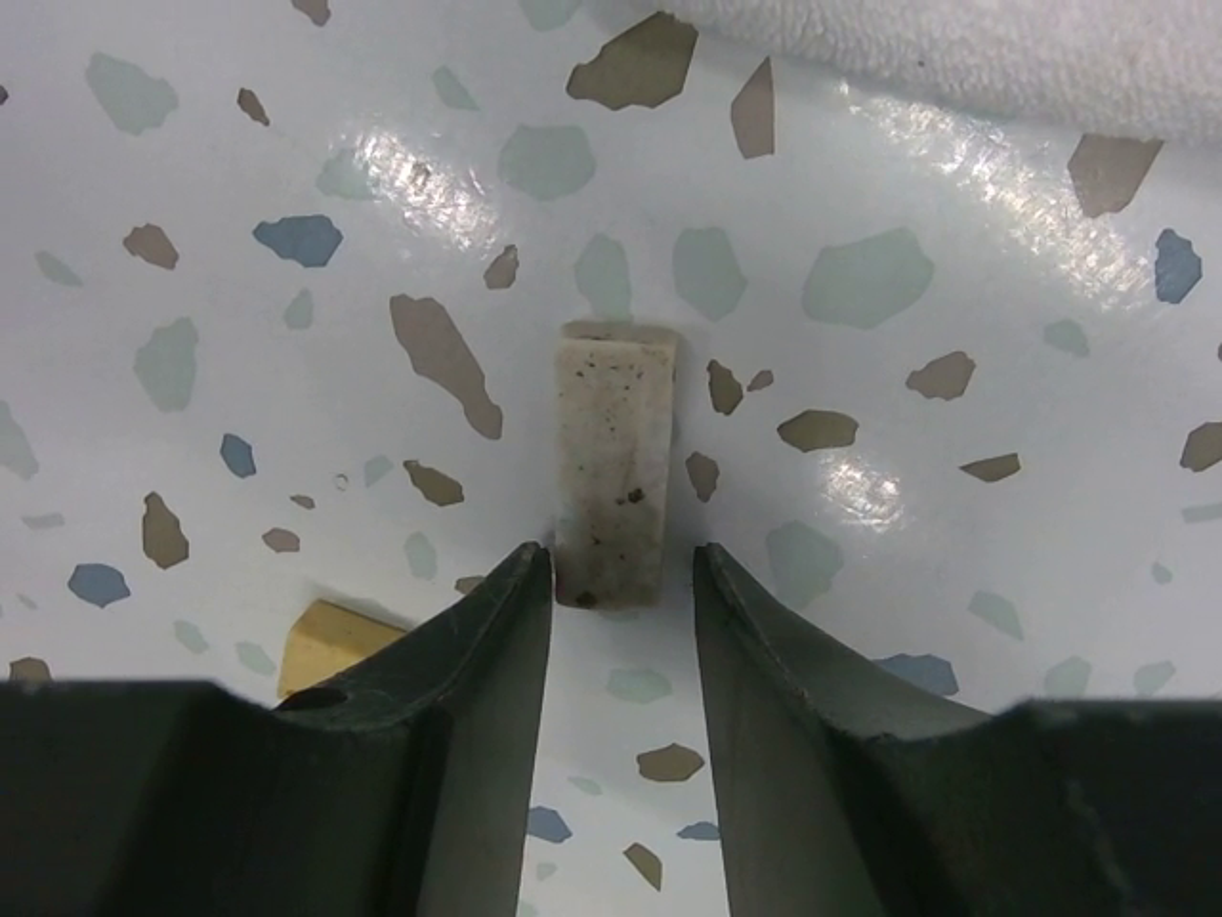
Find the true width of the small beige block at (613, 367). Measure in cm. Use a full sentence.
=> Side to side, the width of the small beige block at (613, 367) is about 1.9 centimetres.
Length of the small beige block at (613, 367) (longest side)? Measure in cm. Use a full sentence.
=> In the real world, the longest dimension of the small beige block at (613, 367) is about 5.4 centimetres.
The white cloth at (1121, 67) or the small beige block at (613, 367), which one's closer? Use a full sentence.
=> From the camera's viewpoint, the closer of the small beige block at (613, 367) and the white cloth at (1121, 67) is the white cloth.
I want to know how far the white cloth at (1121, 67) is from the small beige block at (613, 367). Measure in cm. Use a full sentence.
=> The distance of the white cloth at (1121, 67) from the small beige block at (613, 367) is about 7.7 centimetres.
